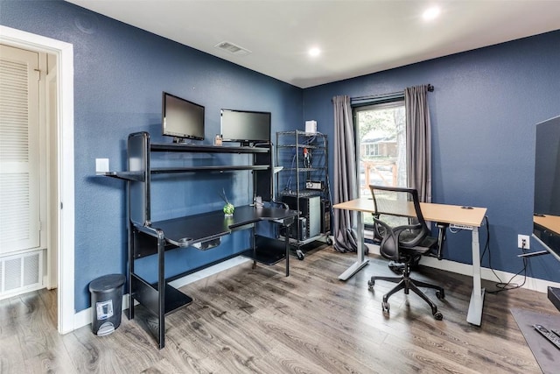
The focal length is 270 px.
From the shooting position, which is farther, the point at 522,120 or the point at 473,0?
the point at 522,120

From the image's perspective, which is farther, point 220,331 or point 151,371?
point 220,331

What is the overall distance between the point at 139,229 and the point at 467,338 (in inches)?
101

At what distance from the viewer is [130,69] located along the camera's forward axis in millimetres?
2340

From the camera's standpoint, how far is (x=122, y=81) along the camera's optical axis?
2.29 meters

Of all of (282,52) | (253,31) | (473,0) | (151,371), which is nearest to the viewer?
(151,371)

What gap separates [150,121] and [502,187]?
11.7 ft

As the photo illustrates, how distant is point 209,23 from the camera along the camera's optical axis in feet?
7.59

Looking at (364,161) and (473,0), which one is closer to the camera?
(473,0)

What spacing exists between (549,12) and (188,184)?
3460 mm

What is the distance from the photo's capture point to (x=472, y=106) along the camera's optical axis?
2.93 m

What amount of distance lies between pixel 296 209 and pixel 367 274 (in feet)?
4.06

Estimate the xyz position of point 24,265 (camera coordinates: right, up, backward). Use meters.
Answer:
(-2.43, -0.75, -2.57)

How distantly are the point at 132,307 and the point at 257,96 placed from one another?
107 inches

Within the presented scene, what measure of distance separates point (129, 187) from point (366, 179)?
9.94ft

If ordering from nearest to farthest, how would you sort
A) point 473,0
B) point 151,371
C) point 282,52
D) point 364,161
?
point 151,371
point 473,0
point 282,52
point 364,161

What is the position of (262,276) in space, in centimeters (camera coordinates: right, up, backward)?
(-19, -99, -298)

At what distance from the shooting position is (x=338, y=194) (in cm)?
389

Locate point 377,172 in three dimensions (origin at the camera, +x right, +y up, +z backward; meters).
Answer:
(1.39, 0.21, -3.83)

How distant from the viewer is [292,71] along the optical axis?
353 cm

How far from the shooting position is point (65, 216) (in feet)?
6.58

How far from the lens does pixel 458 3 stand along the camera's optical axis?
6.66 ft

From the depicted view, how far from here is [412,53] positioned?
299 cm
